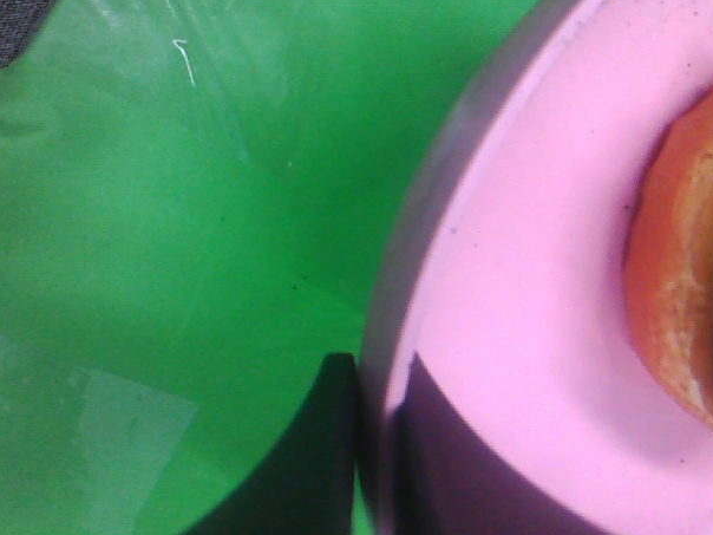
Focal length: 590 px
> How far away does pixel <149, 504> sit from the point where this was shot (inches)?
Maybe 9.1 inches.
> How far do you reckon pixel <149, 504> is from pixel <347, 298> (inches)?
Around 4.3 inches, point to point.
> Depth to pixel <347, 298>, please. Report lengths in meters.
Somewhere near 0.244 meters.
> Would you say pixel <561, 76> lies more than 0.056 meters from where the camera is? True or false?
true
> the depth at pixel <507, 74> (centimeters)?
Depth: 8.7 centimeters.
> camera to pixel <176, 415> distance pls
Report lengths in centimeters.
Pixel <176, 415> sits about 22.3 centimeters away.
